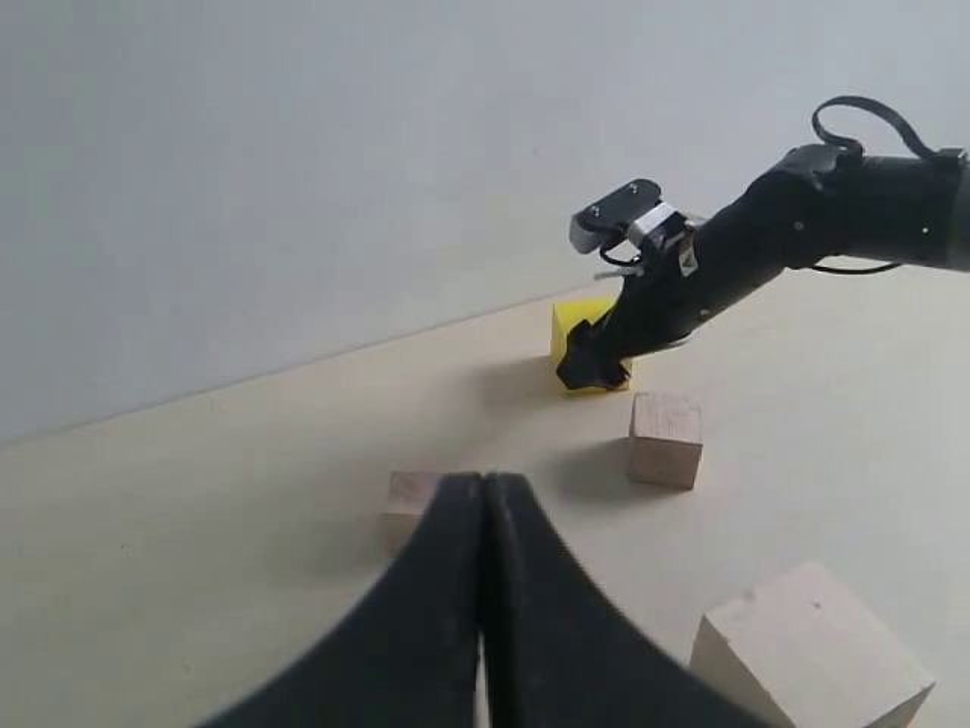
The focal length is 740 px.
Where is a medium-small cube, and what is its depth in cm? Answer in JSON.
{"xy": [669, 439], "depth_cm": 54.3}
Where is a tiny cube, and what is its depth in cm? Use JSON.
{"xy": [408, 501], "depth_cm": 51.1}
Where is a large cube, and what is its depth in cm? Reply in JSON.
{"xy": [810, 662], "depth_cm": 37.4}
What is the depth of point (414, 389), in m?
0.666
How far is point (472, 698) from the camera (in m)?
0.066
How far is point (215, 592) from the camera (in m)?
0.503
